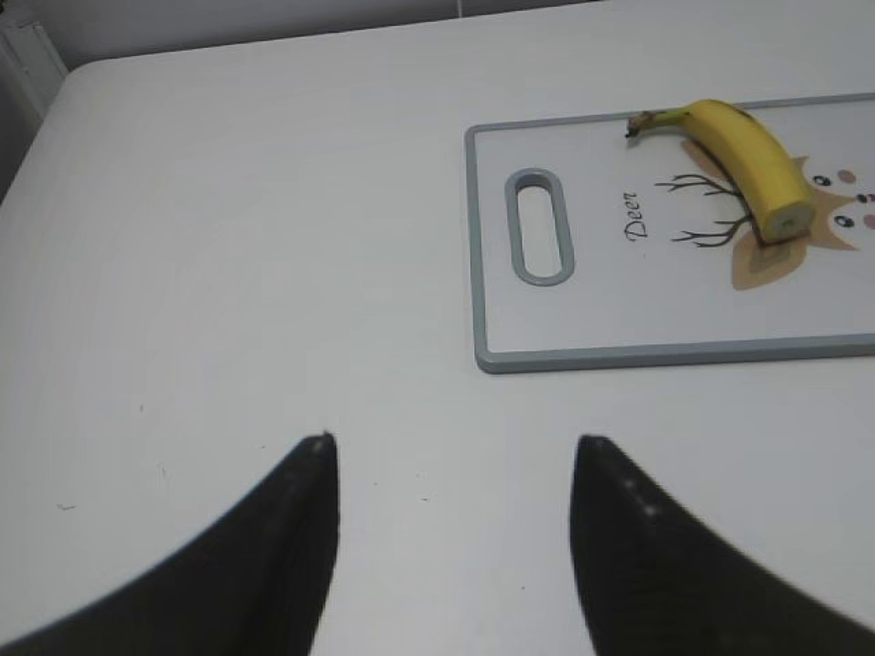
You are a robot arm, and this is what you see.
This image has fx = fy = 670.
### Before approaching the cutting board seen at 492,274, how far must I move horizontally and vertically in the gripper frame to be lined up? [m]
right: 0.030 meters, down: 0.063 meters

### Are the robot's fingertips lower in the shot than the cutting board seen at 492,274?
yes

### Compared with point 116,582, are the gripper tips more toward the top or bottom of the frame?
top

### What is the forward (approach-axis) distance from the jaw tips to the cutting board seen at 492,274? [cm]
31.5 centimeters

